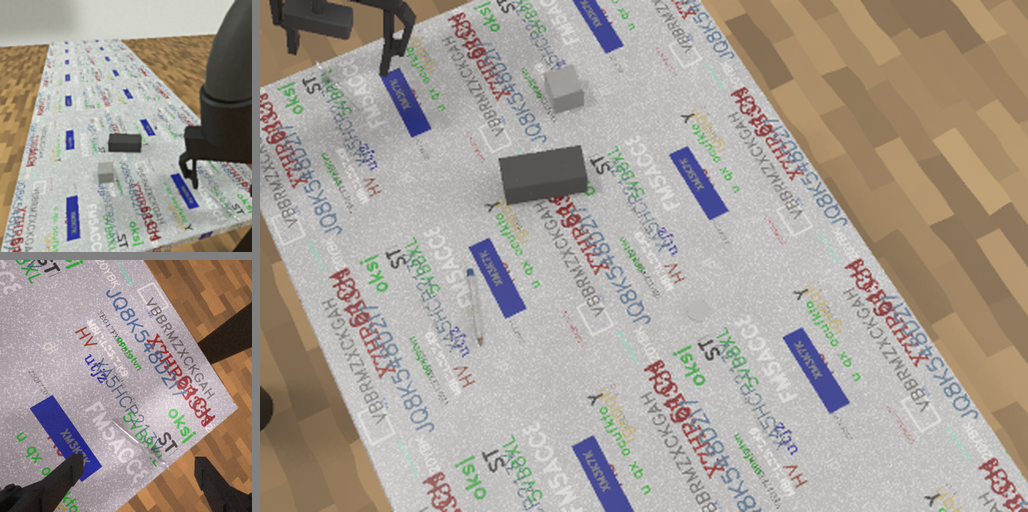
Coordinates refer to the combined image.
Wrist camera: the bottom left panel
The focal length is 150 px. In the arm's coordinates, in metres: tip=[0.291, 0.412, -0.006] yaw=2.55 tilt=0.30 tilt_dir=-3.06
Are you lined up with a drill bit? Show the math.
Drill bit: at (138, 443)
Going straight down, the gripper lands at: (131, 448)
Gap right in the image ≈ 0.006 m
Gap up in the image ≈ 0.007 m
Image right, in the arm's axes = (cos(yaw), sin(yaw)) = (cos(2.55), sin(2.55)) = (-0.830, 0.558)
Image up, in the arm's axes = (-sin(yaw), cos(yaw)) = (-0.558, -0.830)
Move = gap right · image right + gap up · image up = 0.006 · (-0.830, 0.558) + 0.007 · (-0.558, -0.830) = (-0.009, -0.002) m
Target = tip + move = (0.291, 0.412) + (-0.009, -0.002) = (0.282, 0.410) m
Distance to move = √((-0.009)² + (-0.002)²) = 0.009 m
Lined up (within 0.02 m)? 0.009 < 0.02, so yes
